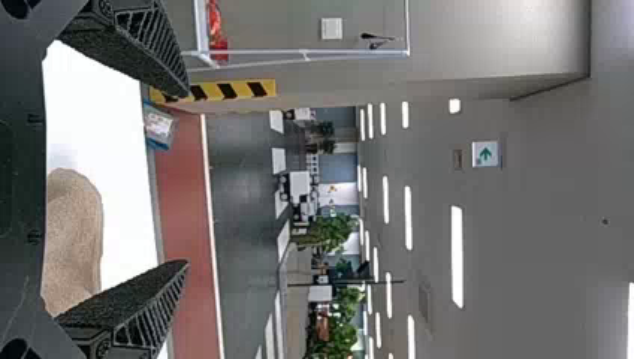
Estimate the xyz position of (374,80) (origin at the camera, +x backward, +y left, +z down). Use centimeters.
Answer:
(-196.2, -34.8, -59.5)

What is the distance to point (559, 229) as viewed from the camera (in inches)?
88.22

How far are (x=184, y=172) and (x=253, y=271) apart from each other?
97.20 inches

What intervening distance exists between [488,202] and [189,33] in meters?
3.035

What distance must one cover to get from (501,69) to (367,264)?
538.7 centimetres

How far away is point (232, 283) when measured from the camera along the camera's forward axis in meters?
3.602

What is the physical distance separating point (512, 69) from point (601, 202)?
0.945 metres

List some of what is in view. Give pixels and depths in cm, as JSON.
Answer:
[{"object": "towel", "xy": [74, 232], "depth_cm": 33.8}]

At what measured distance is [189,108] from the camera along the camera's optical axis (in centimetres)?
240.9

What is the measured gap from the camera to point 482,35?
6.300 feet

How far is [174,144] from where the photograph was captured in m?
2.374

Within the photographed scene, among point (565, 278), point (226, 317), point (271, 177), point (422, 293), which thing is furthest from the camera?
point (271, 177)

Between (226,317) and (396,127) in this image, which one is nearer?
(226,317)

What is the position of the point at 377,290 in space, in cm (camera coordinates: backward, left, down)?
(-938.9, -175.4, 327.6)

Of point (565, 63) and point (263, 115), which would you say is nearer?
point (565, 63)

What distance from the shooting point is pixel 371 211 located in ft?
34.012

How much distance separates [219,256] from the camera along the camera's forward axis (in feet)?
10.577

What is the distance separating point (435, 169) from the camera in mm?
4734
